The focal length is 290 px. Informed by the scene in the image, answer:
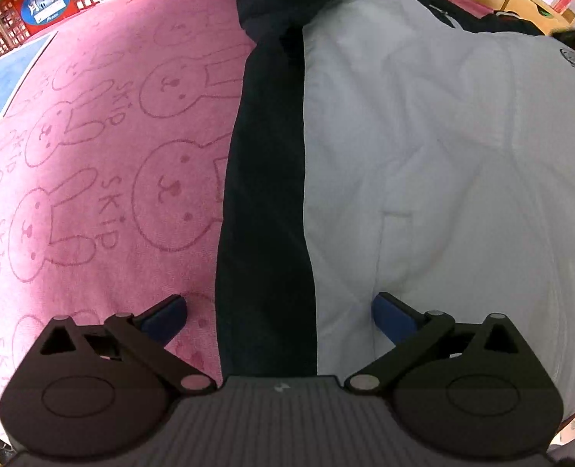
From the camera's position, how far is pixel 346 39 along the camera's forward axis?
0.182m

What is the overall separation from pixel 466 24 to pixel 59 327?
0.417m

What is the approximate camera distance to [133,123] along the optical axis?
17.3 centimetres

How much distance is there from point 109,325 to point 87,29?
1.245 ft

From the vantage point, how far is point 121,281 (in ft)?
0.447

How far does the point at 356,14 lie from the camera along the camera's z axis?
196 mm

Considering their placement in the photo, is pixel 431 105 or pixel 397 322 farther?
pixel 431 105

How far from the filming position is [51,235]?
14.0cm

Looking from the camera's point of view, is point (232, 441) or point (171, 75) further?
point (171, 75)

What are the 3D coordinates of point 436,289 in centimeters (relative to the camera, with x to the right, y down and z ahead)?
(7.5, 2.8, 12.9)

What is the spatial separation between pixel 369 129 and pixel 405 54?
99 millimetres

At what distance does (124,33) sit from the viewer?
0.703 ft

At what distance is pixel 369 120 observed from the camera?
156 millimetres

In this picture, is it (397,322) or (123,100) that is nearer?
(397,322)

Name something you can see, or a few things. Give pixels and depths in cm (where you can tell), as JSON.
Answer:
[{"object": "pink rabbit-print towel", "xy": [90, 172], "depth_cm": 15.9}, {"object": "garment", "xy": [267, 210]}, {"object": "red crate", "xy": [13, 22]}]

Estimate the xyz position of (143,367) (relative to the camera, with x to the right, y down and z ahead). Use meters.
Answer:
(-0.038, 0.035, 0.063)

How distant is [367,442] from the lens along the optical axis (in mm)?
40

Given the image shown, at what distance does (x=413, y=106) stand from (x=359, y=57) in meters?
0.055
